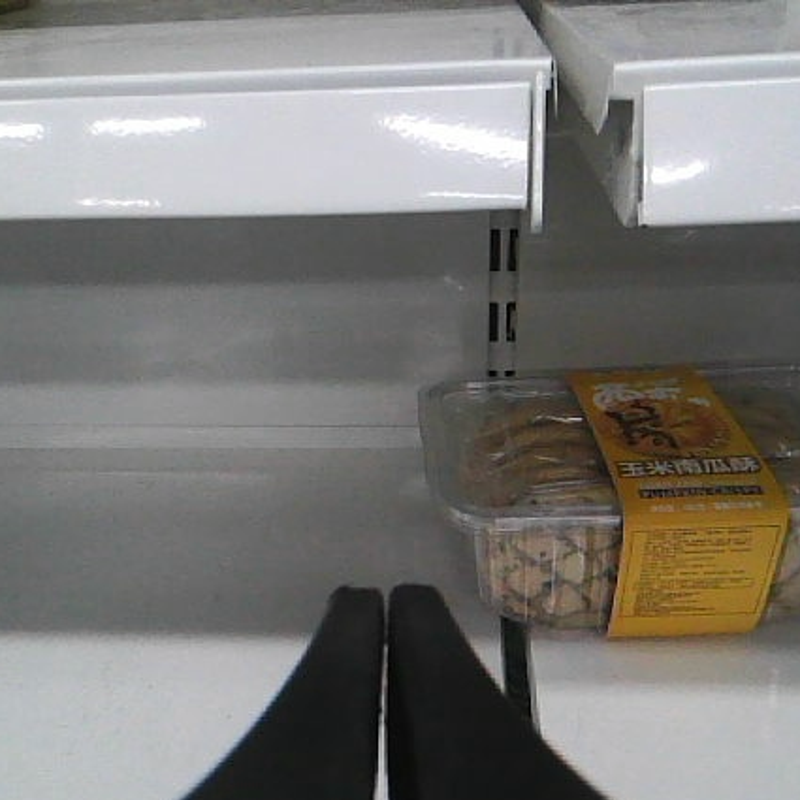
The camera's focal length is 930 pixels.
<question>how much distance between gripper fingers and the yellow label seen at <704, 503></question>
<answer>319 millimeters.</answer>
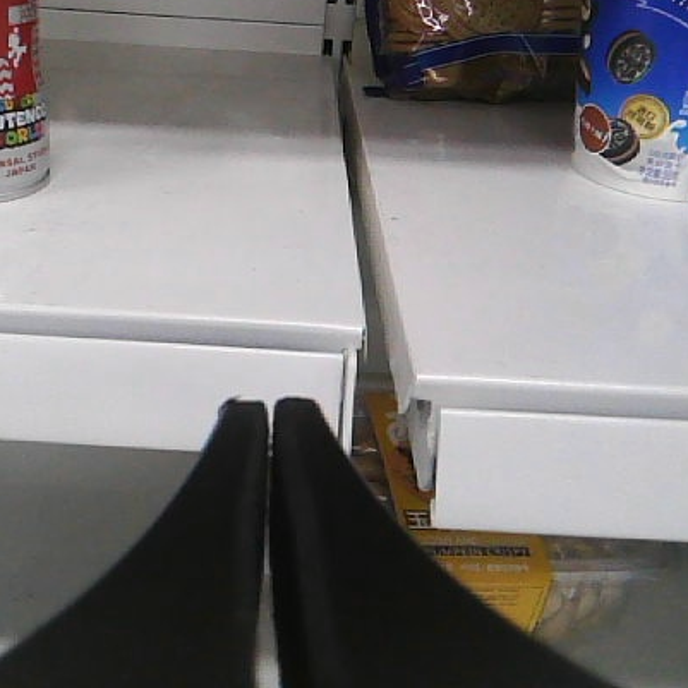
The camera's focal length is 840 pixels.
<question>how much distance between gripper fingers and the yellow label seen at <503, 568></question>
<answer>343 millimeters.</answer>
